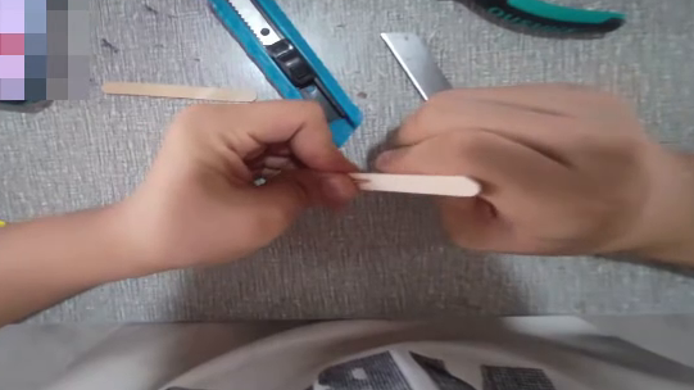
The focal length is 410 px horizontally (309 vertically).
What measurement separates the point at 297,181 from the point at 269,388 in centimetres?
14.6

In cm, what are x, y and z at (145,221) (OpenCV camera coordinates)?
(-8.1, 1.5, 15.4)

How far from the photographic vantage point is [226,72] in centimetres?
22.0

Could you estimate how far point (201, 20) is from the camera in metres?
0.211

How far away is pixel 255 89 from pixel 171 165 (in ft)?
0.325

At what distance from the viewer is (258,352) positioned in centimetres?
22.1

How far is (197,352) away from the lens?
237mm

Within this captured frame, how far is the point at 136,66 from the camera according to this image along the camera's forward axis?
210mm

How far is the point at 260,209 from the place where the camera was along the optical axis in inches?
6.05

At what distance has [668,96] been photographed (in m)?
0.265

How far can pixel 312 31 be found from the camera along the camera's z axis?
0.731 ft

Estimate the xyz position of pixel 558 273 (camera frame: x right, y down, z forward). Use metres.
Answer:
(0.113, 0.058, 0.281)

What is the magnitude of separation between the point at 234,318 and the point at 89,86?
0.210m

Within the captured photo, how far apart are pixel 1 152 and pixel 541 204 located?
27.6 centimetres

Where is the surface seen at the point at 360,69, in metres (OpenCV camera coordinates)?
(0.006, -0.092, 0.232)

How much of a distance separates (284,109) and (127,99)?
4.83 inches

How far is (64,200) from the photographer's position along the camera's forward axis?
0.728 feet
